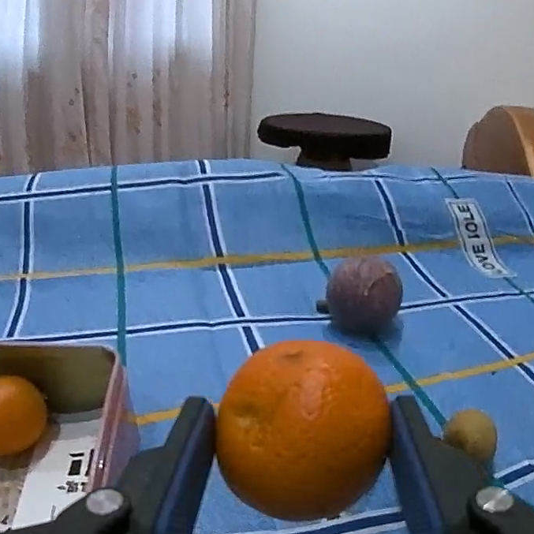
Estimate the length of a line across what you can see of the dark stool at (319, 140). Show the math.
True span: about 57.7 cm
Opposite edges: (258, 134), (389, 148)
Span in pixels = sqrt((389 - 258)^2 + (148 - 134)^2) = 132 px
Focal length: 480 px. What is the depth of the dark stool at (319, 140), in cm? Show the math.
Distance from the camera = focal length * true span / span in pixels = 480 * 57.7 / 132 = 209.8 cm
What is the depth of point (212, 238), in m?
0.375
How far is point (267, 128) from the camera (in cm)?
202.6
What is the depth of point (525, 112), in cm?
138.6
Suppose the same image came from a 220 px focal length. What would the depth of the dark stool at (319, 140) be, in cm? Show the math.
Distance from the camera = focal length * true span / span in pixels = 220 * 57.7 / 132 = 96.2 cm
